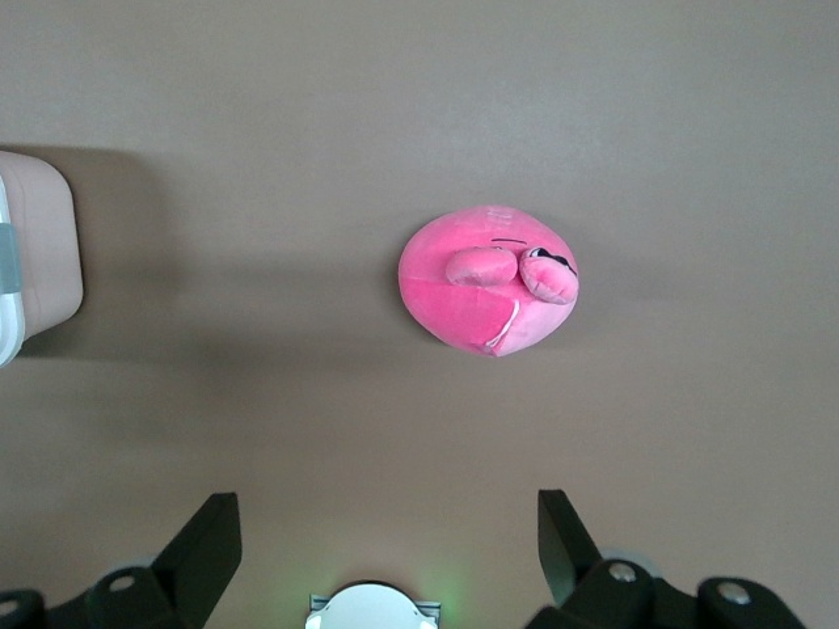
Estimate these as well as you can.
Measured left/right from the fingertips, the pink plush toy sits 6.7 cm to the right.
The estimated depth of the pink plush toy from the camera is 41.8 cm.
In the wrist view, the vertical jog that puts the tool tip in line with the pink plush toy is 6.3 cm up.
